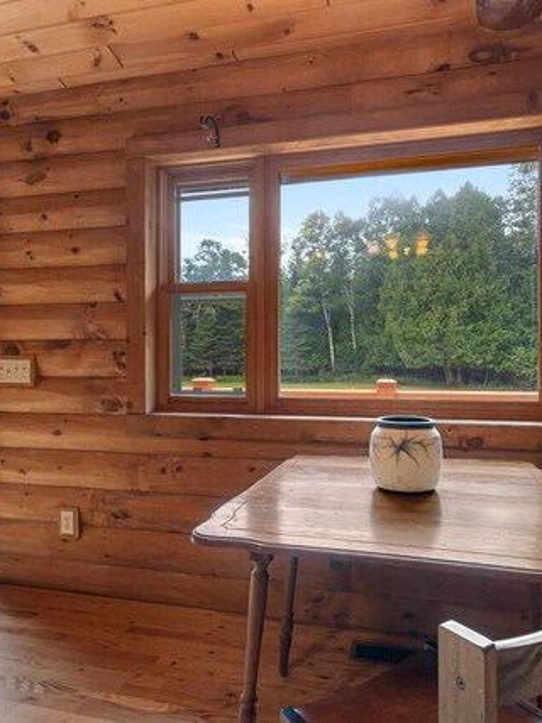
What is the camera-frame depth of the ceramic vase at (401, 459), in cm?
140.9
